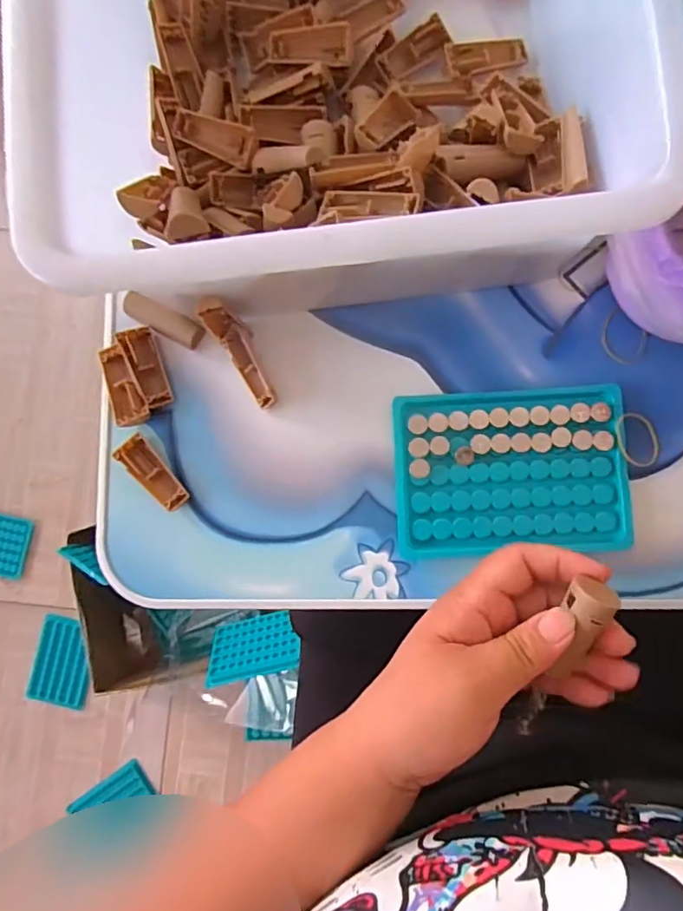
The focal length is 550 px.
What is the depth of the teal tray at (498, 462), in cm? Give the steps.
Edges: (394, 473), (629, 473)
Actual size ~ 13.6 cm
Size in the image = 629 - 394 = 235 px
Distance = focal length * actual size / size in the image = 550 * 13.6 / 235 = 31.8 cm
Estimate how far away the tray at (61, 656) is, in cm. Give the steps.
Edges: (58, 614), (58, 707)
Actual size ~ 14.6 cm
Size in the image = 707 - 614 = 93 px
Distance = focal length * actual size / size in the image = 550 * 14.6 / 93 = 86.3 cm
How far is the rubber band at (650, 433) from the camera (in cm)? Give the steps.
Edges: (636, 412), (645, 469)
Actual size ~ 3.3 cm
Size in the image = sqrt((645 - 636)**2 + (469 - 412)**2) = 58 px
Distance = focal length * actual size / size in the image = 550 * 3.3 / 58 = 31.3 cm
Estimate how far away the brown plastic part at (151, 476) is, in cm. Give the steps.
Edges: (123, 442), (184, 504)
Actual size ~ 5.2 cm
Size in the image = sqrt((184 - 123)**2 + (504 - 442)**2) = 87 px
Distance = focal length * actual size / size in the image = 550 * 5.2 / 87 = 32.9 cm
